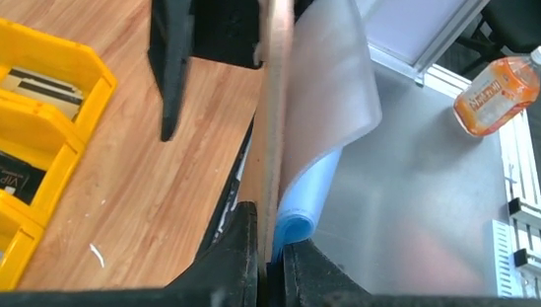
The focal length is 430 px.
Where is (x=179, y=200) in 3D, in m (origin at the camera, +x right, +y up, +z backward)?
(-0.125, -0.066, -0.589)

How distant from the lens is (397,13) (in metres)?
0.86

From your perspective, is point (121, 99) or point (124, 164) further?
point (121, 99)

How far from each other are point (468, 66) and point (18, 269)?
247.8 centimetres

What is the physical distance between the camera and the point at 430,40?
885 mm

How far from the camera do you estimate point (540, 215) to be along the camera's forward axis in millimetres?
776

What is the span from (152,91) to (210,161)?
0.15 meters

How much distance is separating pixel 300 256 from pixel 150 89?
0.62 meters

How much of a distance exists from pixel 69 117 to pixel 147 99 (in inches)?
4.66

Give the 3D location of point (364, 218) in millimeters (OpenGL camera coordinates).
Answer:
(149, -104, -673)

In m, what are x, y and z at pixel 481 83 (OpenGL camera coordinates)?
(0.409, 0.136, -0.819)

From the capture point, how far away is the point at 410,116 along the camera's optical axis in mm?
845

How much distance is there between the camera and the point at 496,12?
203.7 cm

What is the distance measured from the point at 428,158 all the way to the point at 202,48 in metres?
0.66

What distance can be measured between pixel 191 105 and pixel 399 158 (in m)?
0.38

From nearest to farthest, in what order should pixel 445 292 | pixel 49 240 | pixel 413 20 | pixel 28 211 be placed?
pixel 28 211, pixel 49 240, pixel 445 292, pixel 413 20

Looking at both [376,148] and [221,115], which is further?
[376,148]

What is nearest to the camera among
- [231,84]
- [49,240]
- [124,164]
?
[49,240]

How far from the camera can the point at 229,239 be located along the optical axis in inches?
4.29

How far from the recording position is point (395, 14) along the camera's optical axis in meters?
0.86

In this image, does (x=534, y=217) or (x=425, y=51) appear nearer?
(x=534, y=217)

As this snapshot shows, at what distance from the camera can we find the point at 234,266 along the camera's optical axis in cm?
9.0

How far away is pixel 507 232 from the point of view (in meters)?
0.76
